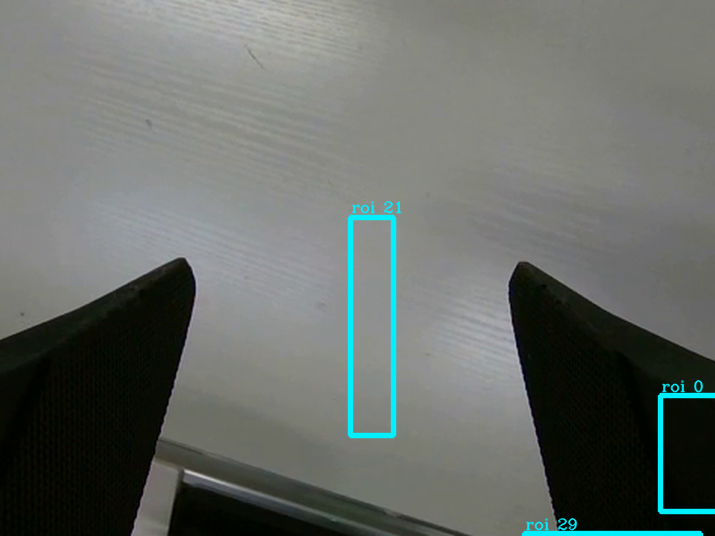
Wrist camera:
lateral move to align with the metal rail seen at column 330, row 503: 2.1cm to the left
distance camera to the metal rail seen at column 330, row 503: 36.3cm
